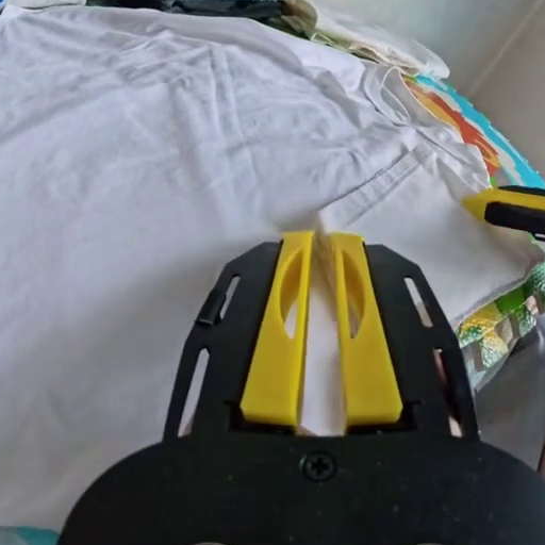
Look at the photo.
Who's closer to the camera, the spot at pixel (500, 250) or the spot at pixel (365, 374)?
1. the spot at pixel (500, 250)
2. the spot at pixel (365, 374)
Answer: 2.
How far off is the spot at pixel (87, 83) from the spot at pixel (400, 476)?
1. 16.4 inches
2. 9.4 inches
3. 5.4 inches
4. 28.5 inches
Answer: 1.
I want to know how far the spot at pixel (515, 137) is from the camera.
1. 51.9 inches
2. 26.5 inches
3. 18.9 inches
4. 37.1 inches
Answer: 1.
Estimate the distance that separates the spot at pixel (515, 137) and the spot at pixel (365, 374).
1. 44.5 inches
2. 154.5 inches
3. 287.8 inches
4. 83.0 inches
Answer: 4.
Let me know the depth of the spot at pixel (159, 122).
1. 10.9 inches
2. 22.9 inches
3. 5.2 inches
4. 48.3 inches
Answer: 1.
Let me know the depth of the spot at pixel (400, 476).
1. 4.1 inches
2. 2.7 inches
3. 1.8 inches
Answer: 3.
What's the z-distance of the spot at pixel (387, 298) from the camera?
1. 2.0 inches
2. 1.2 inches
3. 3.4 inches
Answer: 3.
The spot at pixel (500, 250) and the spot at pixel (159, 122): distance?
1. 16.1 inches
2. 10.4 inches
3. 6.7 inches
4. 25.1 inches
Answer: 1.
